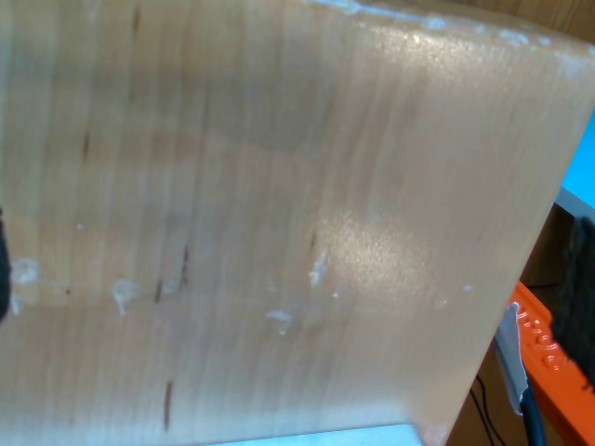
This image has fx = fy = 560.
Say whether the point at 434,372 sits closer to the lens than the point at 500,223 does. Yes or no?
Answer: No
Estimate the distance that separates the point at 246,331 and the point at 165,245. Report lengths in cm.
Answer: The point at 246,331 and the point at 165,245 sit about 3.8 cm from each other.
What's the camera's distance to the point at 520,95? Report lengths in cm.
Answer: Along the camera's viewing axis, the point at 520,95 is 14.6 cm out.
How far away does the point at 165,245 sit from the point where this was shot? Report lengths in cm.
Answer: From the viewpoint of this photo, the point at 165,245 is 14.1 cm away.
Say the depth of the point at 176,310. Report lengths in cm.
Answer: The z-distance from the camera to the point at 176,310 is 15.2 cm.
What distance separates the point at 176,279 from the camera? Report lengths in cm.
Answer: The distance from the camera to the point at 176,279 is 14.7 cm.
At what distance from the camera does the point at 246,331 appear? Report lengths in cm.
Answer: Seen from the camera, the point at 246,331 lies at a depth of 16.2 cm.
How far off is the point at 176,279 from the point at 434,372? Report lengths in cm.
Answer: The distance separating the point at 434,372 and the point at 176,279 is roughly 9.8 cm.
